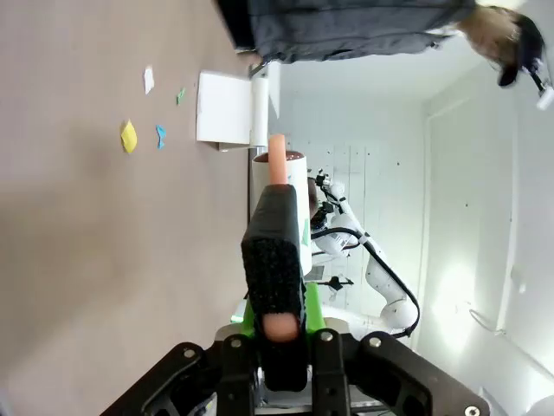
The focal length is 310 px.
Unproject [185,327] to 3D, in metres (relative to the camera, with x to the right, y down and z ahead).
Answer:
(-0.133, 0.141, 0.399)

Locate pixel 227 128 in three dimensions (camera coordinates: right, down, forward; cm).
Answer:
(-8.3, -14.2, 44.6)

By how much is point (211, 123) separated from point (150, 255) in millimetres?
223

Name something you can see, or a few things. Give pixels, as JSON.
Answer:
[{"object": "roller", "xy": [293, 178]}]

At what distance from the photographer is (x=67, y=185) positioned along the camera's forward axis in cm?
17.4

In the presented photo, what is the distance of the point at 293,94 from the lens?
12.905 feet

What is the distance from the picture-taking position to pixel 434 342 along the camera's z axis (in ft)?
11.12

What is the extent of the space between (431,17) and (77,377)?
96.8 cm

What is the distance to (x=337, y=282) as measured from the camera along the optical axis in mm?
2820

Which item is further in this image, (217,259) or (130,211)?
(217,259)

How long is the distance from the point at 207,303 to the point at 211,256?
0.272ft

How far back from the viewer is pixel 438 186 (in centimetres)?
352.1

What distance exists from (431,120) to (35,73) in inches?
170.26

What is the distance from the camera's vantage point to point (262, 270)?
0.324 feet

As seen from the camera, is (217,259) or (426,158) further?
(426,158)

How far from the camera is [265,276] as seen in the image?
3.92 inches

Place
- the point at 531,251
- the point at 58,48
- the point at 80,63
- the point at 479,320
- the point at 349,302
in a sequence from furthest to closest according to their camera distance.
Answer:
the point at 349,302
the point at 479,320
the point at 531,251
the point at 80,63
the point at 58,48

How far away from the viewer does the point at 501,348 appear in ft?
6.61
